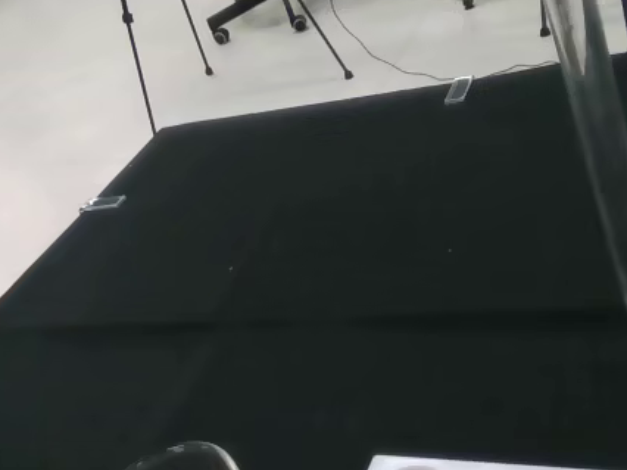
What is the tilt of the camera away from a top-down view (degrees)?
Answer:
61°
